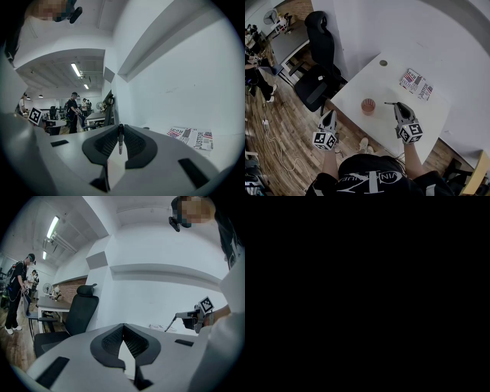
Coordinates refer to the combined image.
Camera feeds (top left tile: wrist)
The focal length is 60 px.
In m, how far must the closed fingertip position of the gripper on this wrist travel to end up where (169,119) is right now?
0.443

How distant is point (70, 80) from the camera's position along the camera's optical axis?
3.845 metres

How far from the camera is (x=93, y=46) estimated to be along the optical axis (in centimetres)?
89.7

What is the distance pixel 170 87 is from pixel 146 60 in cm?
34.6

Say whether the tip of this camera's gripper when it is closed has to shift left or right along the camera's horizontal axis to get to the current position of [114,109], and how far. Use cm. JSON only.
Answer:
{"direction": "left", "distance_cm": 13.1}

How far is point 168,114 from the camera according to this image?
0.355m

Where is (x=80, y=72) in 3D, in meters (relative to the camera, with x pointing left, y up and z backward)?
(2.228, 1.297, -2.578)

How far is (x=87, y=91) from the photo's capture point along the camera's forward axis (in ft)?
15.870

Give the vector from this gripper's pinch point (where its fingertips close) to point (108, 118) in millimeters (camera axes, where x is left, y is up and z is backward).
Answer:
(167, -207, -575)

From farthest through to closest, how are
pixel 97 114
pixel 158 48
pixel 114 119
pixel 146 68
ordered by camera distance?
1. pixel 97 114
2. pixel 114 119
3. pixel 146 68
4. pixel 158 48

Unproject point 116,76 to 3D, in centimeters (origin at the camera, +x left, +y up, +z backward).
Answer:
(9.4, 31.8, -87.1)

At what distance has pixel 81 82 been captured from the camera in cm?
371.8

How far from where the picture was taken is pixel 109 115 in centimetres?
68.2

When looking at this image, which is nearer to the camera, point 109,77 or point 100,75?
point 109,77

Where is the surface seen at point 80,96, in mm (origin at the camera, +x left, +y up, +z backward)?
(3784, 40, -4608)

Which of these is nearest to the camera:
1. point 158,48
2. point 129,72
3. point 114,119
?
point 158,48

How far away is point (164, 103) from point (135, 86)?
41.5 centimetres

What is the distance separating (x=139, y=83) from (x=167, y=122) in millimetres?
472

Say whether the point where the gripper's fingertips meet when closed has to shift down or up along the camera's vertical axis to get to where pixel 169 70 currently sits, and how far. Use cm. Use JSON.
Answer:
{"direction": "up", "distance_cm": 24.0}

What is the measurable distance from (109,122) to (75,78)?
516.4 cm

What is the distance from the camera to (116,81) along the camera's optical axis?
0.858 m

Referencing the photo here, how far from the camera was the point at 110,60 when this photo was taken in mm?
880

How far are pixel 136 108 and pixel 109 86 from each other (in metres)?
1.151

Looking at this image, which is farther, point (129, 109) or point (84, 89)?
point (84, 89)

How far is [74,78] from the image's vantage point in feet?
12.100

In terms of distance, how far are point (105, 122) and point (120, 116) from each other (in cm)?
24.5

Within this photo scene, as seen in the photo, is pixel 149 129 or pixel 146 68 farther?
pixel 146 68
